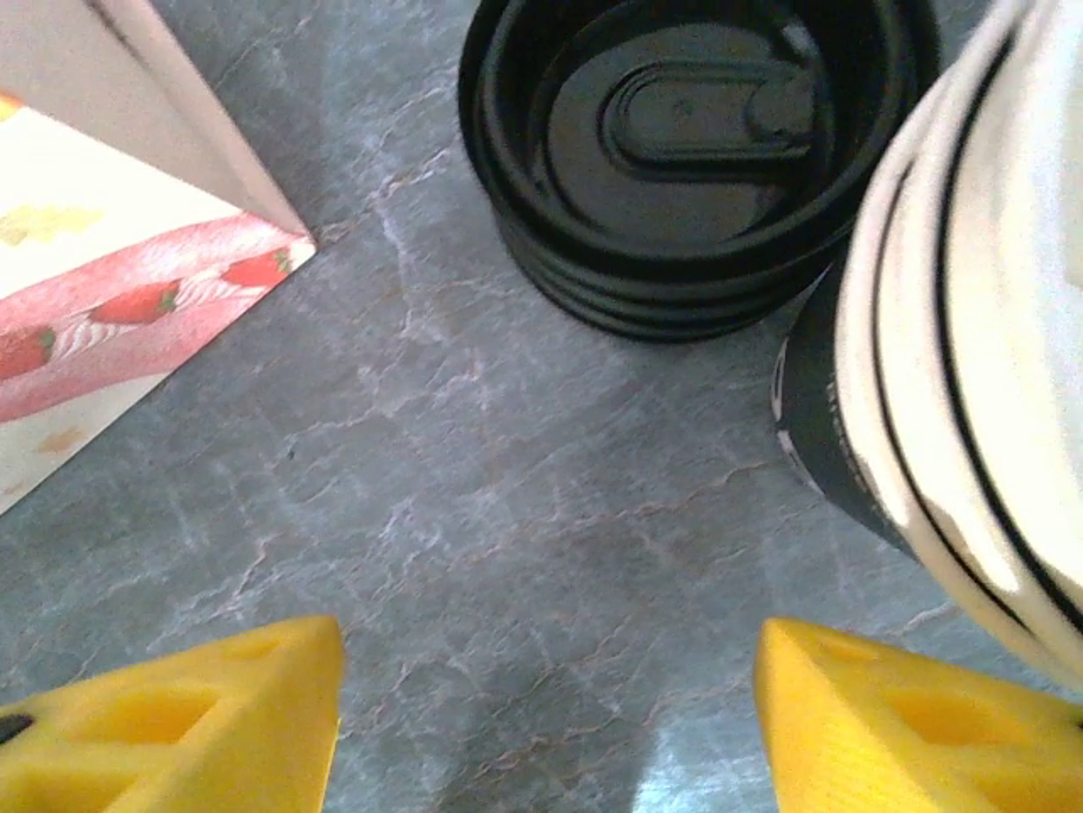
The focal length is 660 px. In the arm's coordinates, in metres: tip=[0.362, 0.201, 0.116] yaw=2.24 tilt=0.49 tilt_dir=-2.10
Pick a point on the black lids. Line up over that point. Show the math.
Black lids: pixel (694, 153)
Going straight down, the gripper lands at: (616, 525)
Error right in the image: about 0.021 m
Error up in the image: about 0.088 m
Image right, in the arm's axes = (cos(yaw), sin(yaw)) = (cos(2.24), sin(2.24)) = (-0.620, 0.784)
Image up, in the arm's axes = (-sin(yaw), cos(yaw)) = (-0.784, -0.620)
Move = error right * image right + error up * image up = 0.021 * (-0.620, 0.784) + 0.088 * (-0.784, -0.620) = (-0.082, -0.038) m
Goal = tip + move = (0.362, 0.201) + (-0.082, -0.038) = (0.280, 0.163) m
Distance to move = sqrt((-0.082)^2 + (-0.038)^2) = 0.090 m
Lined up already (within 0.02 m)? 0.090 >= 0.02, so no
